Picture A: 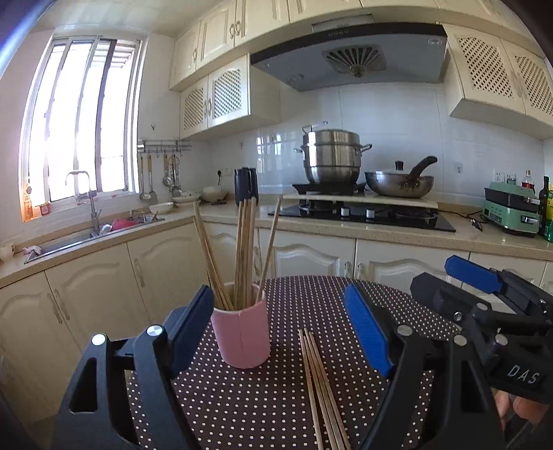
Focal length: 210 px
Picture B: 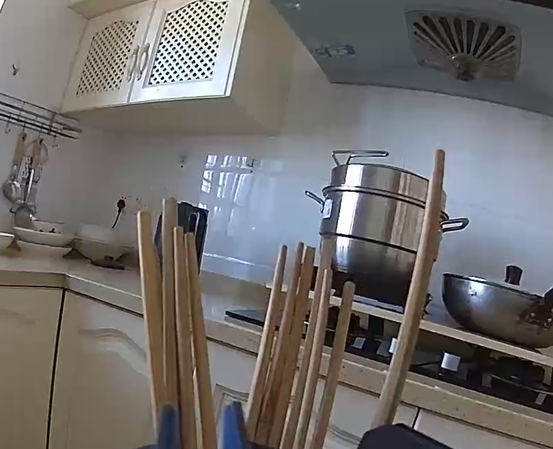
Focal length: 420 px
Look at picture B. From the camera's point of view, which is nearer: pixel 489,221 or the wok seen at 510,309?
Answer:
The wok seen at 510,309, I think.
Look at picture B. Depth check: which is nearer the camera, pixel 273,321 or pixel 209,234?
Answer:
Pixel 273,321 is closer.
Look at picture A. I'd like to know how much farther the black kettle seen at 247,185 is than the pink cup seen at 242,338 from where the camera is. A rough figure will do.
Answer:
Around 37 inches deeper.
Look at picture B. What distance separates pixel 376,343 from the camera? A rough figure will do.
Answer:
Roughly 29 inches from the viewpoint.
